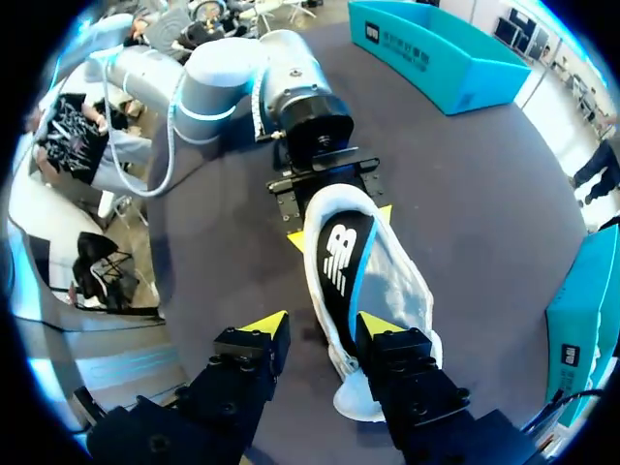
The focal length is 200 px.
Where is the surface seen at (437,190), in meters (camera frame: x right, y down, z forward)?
(0.163, -0.069, 0.254)

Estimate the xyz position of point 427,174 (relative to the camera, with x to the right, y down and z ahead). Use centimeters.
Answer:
(15.2, -9.3, 26.1)

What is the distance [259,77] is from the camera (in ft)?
0.655

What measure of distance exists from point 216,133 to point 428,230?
362 millimetres

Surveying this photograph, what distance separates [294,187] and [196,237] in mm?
205

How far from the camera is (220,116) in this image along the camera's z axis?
0.240m

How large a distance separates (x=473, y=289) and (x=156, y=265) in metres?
0.546

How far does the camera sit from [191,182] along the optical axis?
325 millimetres

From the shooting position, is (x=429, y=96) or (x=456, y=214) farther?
(x=429, y=96)

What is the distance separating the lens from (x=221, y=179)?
1.022ft

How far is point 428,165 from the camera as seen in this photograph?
26.3 cm

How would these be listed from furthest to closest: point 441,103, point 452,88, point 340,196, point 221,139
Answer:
point 221,139
point 441,103
point 452,88
point 340,196

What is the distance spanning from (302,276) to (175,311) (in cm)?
25.3

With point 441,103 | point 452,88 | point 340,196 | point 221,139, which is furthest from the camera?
point 221,139

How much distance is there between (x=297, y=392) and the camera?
0.744 ft

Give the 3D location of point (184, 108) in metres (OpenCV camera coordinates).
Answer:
(-0.204, -0.190, 0.201)

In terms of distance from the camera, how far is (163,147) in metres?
0.376

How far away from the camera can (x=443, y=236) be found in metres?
0.241

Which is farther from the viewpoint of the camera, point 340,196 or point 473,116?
point 473,116

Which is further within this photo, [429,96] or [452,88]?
[429,96]

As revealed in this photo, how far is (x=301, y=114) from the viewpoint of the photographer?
6.07 inches

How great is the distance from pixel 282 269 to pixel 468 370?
1.033 feet

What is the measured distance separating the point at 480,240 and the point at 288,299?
28.3cm
